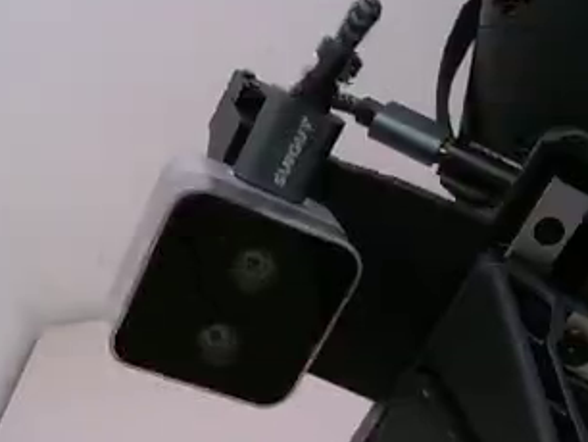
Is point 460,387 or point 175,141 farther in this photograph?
point 175,141

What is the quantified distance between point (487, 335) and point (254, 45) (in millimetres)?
795

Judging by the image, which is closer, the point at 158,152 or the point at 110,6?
the point at 110,6

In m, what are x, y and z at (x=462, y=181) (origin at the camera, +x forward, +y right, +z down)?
(0.190, 0.042, -0.009)

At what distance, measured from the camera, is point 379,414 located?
155 mm

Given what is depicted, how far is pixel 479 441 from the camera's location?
121 mm

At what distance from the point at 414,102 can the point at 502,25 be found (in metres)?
0.726

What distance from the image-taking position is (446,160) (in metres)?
0.192

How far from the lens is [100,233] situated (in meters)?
0.952

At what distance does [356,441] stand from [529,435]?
0.222 ft

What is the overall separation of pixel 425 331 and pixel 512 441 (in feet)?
0.191

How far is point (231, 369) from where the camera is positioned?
15.4cm

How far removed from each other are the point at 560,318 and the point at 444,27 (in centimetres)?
82.1

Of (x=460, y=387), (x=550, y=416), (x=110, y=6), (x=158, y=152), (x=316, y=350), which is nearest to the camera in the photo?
(x=550, y=416)

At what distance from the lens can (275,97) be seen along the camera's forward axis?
0.151 m

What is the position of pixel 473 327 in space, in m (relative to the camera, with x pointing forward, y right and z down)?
(0.135, 0.032, 0.019)

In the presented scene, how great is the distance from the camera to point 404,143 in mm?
193

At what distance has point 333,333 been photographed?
169 mm

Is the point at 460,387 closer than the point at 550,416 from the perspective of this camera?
No

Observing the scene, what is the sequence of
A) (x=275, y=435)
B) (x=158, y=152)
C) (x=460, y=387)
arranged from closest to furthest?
(x=460, y=387), (x=275, y=435), (x=158, y=152)

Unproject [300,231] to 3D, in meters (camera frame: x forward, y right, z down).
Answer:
(0.147, 0.001, 0.002)

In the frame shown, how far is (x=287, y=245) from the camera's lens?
14.7cm

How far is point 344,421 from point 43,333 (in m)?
0.483
